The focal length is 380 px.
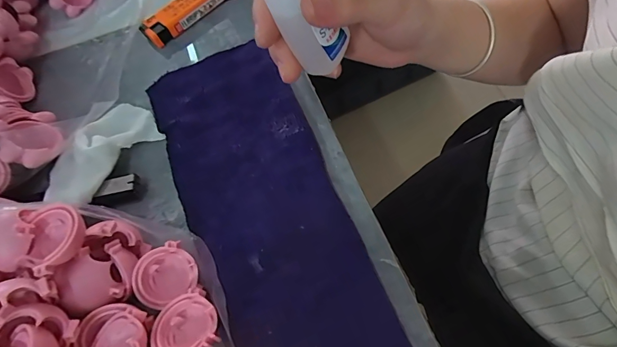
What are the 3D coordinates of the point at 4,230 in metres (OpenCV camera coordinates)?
(-0.134, 0.025, 0.190)

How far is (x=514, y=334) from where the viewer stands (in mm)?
325

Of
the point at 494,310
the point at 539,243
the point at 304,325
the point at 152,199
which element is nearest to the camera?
the point at 304,325

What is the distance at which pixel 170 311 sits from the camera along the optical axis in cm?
19.6

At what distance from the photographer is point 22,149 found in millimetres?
237

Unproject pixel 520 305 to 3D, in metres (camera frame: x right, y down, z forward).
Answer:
(0.175, 0.109, 0.299)

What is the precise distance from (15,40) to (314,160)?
23.3cm

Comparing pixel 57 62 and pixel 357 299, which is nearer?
pixel 357 299

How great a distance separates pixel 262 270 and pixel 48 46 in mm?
253

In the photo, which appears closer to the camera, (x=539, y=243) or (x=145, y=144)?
(x=145, y=144)

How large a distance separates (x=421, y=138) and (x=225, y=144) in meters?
1.129

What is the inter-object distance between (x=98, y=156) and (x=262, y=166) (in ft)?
0.309

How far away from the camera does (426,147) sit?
1268mm

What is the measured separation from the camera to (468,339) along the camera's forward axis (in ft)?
1.108

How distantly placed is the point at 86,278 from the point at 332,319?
11.7 cm

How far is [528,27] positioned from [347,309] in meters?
0.267

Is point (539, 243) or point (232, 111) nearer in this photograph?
point (232, 111)

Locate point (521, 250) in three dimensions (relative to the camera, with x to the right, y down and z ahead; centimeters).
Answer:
(17.9, 6.5, 30.3)

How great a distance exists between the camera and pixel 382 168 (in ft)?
4.212

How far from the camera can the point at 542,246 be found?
285 millimetres

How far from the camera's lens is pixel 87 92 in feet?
0.946

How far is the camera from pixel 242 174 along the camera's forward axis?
23.0 cm

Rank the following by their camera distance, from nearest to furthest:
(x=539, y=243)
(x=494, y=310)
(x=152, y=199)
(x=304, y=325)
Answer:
(x=304, y=325) < (x=152, y=199) < (x=539, y=243) < (x=494, y=310)
